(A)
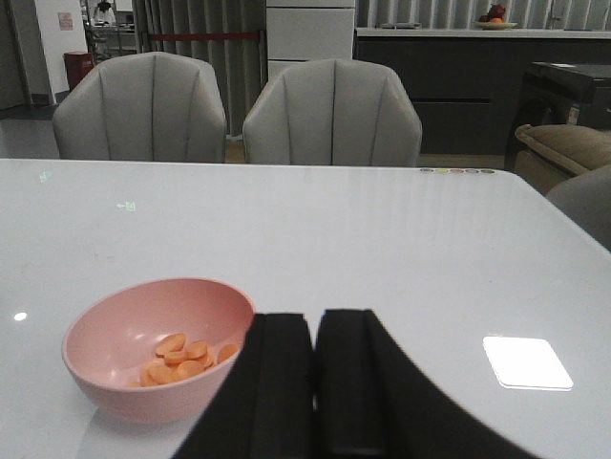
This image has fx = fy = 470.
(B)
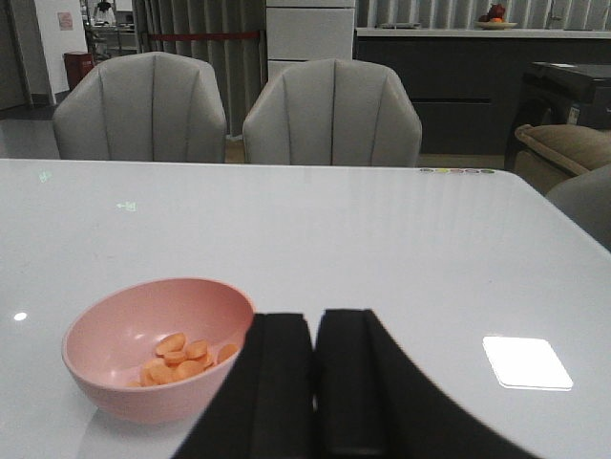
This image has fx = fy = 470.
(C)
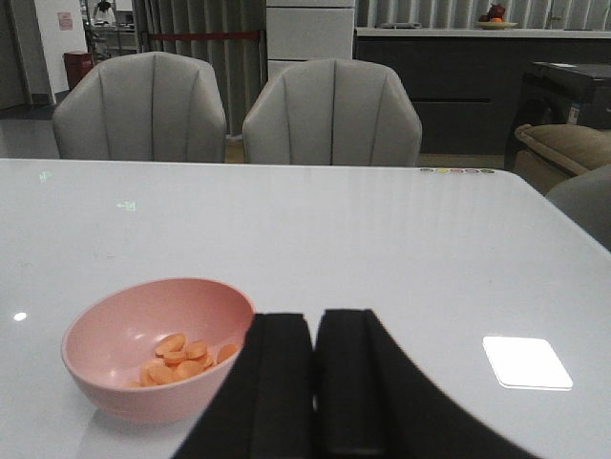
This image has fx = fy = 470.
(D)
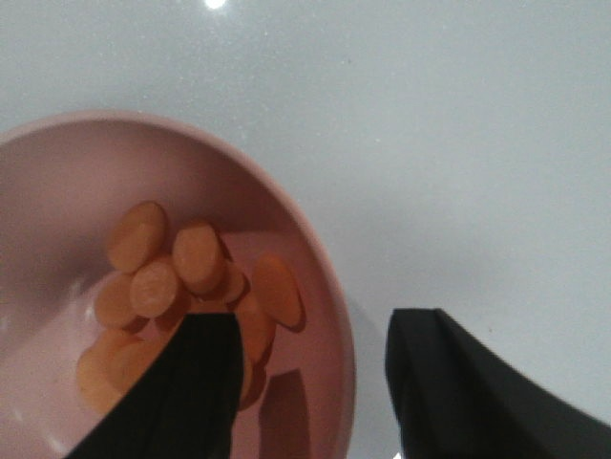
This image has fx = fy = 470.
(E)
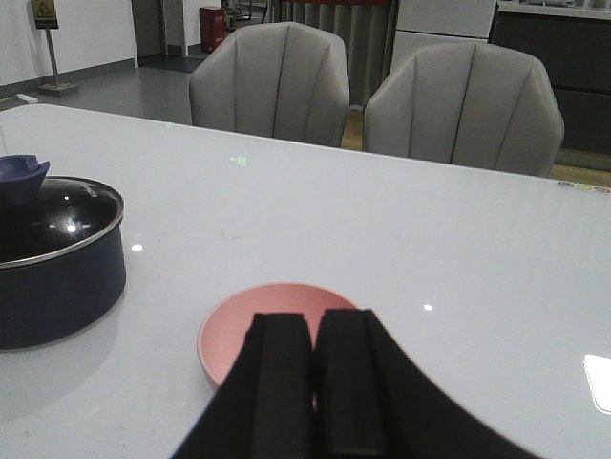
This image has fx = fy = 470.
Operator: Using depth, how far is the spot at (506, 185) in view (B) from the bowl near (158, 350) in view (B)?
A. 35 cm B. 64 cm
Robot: B
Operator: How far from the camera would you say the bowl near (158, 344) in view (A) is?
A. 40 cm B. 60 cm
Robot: A
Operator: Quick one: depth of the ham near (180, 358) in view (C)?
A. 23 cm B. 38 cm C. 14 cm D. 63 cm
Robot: B
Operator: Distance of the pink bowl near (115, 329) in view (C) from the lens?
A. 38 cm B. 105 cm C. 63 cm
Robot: A
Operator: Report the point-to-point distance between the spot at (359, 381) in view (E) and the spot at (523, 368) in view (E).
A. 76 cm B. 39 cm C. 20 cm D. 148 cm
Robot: B
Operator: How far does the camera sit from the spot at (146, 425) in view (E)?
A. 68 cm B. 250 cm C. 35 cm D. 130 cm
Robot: C
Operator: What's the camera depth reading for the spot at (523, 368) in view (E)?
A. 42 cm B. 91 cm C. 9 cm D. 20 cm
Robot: A
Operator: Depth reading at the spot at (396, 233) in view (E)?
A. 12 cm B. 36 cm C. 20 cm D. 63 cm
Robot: D
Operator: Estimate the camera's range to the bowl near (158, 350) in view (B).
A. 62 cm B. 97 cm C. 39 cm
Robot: C
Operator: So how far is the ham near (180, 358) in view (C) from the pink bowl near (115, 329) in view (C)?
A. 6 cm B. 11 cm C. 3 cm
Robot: A
